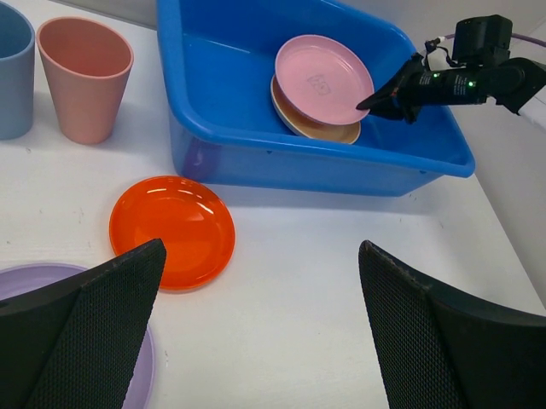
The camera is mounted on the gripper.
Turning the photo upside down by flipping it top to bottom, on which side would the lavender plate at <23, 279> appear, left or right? left
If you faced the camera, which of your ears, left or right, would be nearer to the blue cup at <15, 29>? right
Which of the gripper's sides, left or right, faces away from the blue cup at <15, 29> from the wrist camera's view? right
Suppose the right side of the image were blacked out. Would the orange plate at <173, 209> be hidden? no
